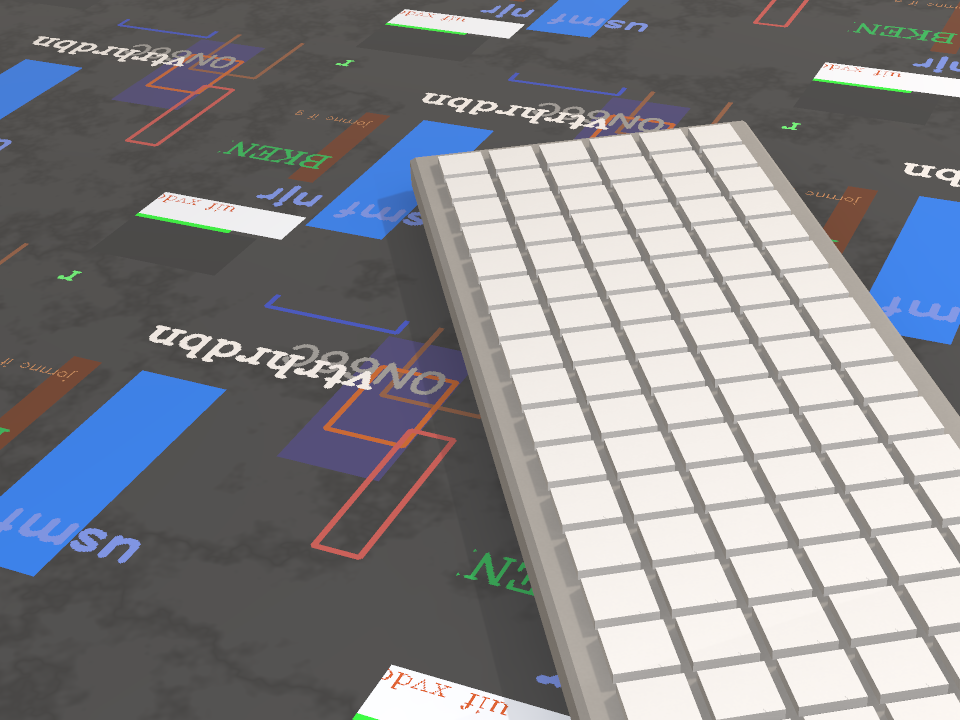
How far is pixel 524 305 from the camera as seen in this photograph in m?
0.536

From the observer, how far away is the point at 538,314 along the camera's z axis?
0.528 meters

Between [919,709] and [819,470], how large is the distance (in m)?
0.090

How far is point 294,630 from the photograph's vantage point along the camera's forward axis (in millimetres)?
434

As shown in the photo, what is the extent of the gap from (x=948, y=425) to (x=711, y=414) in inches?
2.58

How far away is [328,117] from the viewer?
70.2 cm

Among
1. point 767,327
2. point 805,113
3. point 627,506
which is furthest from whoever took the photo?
point 805,113

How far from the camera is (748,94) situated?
70.2 cm

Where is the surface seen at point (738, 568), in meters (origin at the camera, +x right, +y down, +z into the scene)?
(0.064, 0.052, 0.421)

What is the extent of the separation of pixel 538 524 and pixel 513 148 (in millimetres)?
222

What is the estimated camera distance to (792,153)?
654mm

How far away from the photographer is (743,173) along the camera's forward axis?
60.4 cm

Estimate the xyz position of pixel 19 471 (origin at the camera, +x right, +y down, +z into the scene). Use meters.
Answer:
(-0.135, 0.033, 0.499)

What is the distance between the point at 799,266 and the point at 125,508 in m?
0.225

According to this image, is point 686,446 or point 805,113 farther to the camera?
point 805,113

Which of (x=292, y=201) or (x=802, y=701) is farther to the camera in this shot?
(x=292, y=201)

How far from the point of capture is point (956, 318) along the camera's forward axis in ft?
1.795

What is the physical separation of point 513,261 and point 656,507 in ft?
0.456

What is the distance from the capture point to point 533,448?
47.3 cm

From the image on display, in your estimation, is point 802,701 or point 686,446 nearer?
point 802,701

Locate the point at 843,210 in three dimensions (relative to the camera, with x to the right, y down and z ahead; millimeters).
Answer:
(131, -54, 613)

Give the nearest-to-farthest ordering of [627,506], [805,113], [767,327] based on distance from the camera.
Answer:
[627,506], [767,327], [805,113]

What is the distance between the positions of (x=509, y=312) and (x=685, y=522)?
0.384 feet
